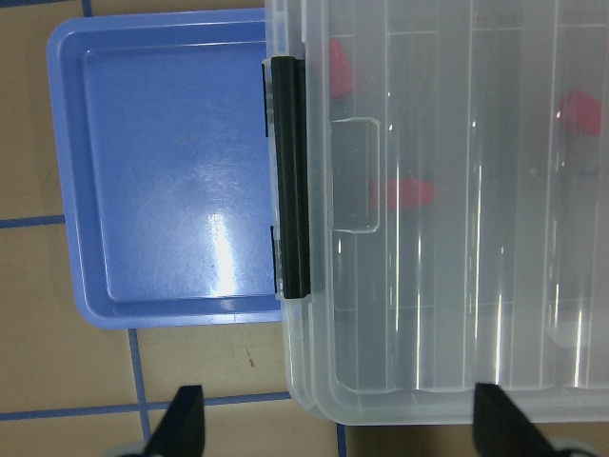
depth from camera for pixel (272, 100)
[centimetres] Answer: The camera is 32.1 centimetres from pixel (272, 100).
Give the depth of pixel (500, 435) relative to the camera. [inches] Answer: That's 4.9 inches.
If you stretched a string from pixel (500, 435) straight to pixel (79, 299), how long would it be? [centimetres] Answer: Straight line: 47.6 centimetres.
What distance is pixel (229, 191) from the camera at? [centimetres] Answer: Its depth is about 50.0 centimetres.
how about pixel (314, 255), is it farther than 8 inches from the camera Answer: Yes.
